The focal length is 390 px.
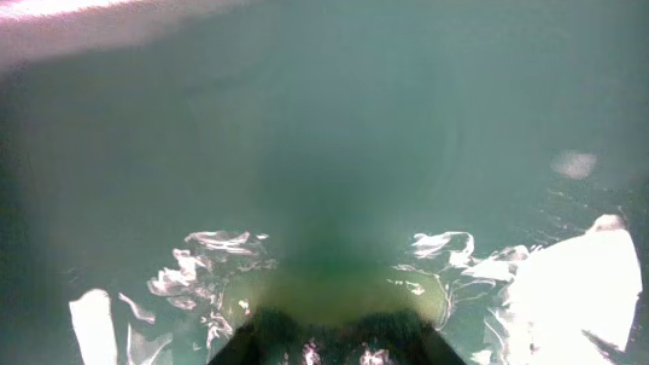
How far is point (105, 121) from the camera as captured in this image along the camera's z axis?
0.089m

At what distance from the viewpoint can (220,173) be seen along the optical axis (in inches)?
3.55

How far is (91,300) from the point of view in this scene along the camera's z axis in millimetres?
99

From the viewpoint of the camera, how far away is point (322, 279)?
0.087 metres

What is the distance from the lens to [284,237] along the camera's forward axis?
0.296ft

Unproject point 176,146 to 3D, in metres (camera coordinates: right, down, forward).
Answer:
(-0.033, -0.008, 0.090)

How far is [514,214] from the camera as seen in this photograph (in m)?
0.088

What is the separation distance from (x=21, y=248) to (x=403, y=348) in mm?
95

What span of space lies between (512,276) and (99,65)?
10.6cm

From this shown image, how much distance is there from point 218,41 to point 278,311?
6.1 cm

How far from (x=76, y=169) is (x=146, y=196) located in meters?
0.018

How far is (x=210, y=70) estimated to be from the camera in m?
0.087

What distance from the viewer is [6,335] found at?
0.101m

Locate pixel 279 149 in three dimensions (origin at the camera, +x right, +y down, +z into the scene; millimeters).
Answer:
(-10, -7, 89)

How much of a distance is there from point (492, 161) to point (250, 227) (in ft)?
0.188

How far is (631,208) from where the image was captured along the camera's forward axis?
8.6 centimetres

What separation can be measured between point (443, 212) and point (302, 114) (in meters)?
0.039

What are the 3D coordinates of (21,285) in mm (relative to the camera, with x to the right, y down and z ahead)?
(-75, 26, 99)
